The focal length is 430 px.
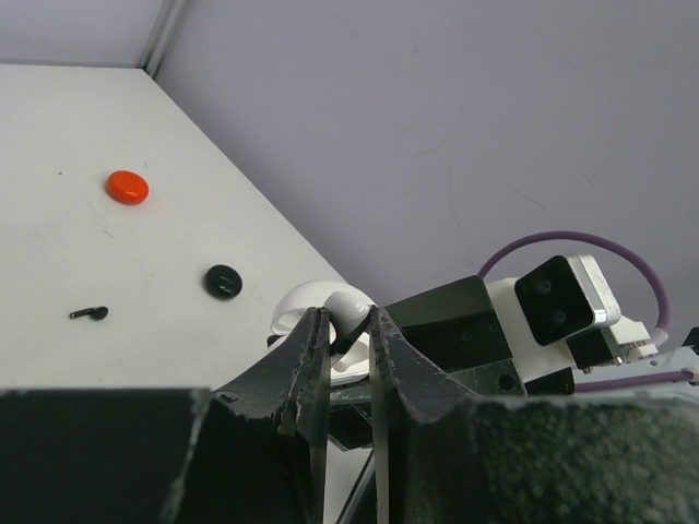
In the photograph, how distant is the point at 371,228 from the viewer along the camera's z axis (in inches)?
28.91

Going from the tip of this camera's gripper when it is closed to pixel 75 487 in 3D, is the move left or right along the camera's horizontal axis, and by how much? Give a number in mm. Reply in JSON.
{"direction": "left", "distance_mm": 19}

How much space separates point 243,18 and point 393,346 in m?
0.744

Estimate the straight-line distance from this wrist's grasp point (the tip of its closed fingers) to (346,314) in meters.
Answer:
0.009

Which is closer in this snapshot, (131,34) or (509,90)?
(509,90)

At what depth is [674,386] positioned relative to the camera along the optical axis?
0.336m

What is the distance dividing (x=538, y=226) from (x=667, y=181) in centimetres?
16.4

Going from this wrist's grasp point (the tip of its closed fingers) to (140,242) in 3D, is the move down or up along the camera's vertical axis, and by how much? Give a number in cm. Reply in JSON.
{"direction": "up", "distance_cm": 4.7}

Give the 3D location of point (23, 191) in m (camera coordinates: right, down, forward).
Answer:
(-0.358, -0.082, 0.464)

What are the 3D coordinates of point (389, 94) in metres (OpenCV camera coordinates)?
(0.059, -0.260, 0.645)

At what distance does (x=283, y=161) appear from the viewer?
29.59 inches

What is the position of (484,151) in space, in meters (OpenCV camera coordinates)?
(0.196, -0.168, 0.622)

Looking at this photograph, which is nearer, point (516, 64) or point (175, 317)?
point (175, 317)

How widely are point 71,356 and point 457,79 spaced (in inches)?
22.70

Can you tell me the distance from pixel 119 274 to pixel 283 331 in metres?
0.383

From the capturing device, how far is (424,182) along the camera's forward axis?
2.206ft

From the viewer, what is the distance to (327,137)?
70.6cm

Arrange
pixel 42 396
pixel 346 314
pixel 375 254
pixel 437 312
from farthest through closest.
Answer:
1. pixel 375 254
2. pixel 437 312
3. pixel 346 314
4. pixel 42 396

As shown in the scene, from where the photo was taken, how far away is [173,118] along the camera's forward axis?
2.346 feet

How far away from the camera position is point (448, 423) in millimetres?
36

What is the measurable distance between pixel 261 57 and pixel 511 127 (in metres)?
0.414

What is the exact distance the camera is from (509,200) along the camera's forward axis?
2.079 feet

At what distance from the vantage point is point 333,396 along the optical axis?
0.594 ft

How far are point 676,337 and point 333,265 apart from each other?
53.8cm

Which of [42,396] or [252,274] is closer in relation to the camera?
[42,396]

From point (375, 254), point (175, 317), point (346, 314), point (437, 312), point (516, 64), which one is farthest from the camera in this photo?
point (375, 254)

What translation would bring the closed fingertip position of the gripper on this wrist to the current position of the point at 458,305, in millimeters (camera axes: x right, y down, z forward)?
(58, 3, 79)
